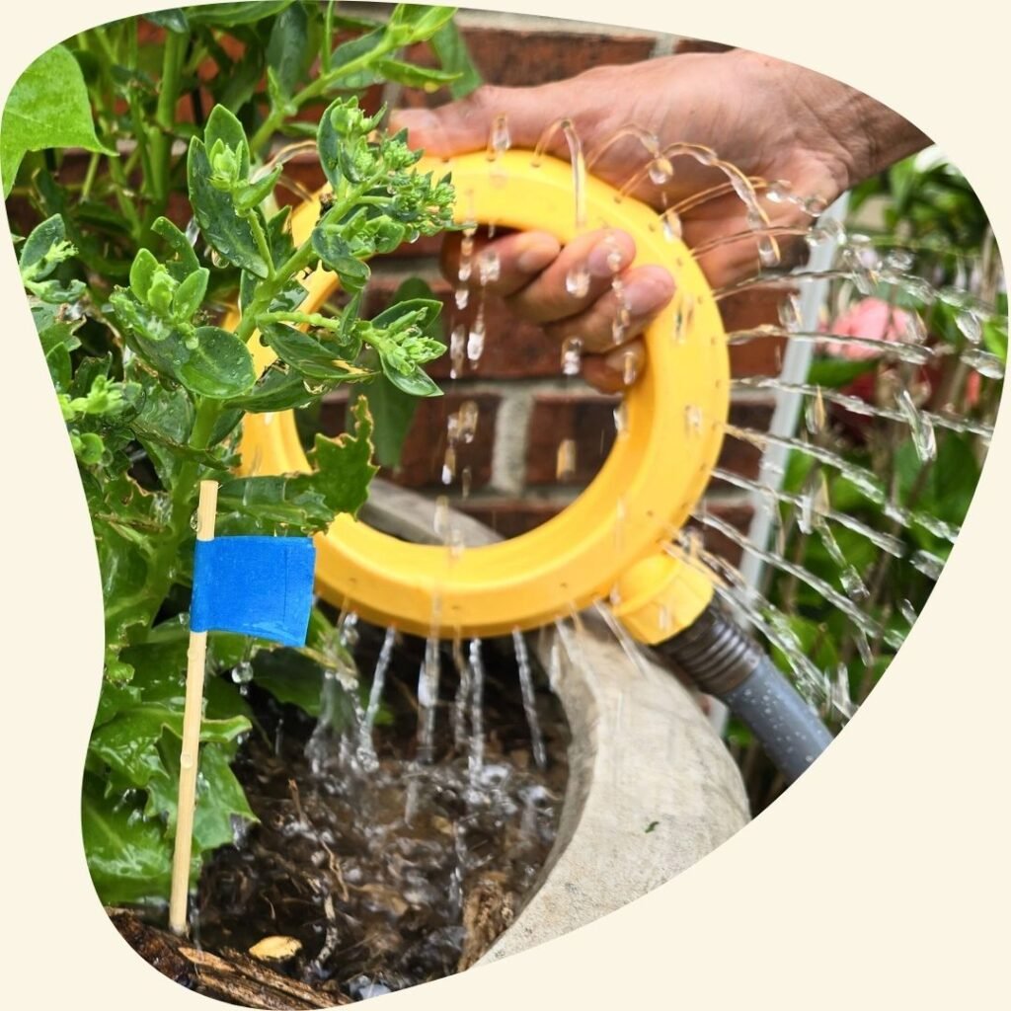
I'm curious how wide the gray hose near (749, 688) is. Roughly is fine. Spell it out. twenty-three millimetres
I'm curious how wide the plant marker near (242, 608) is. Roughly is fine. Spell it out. thirty-two millimetres
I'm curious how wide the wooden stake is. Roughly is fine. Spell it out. four millimetres
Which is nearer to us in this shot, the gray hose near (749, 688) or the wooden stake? the wooden stake
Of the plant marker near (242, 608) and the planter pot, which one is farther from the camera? the planter pot
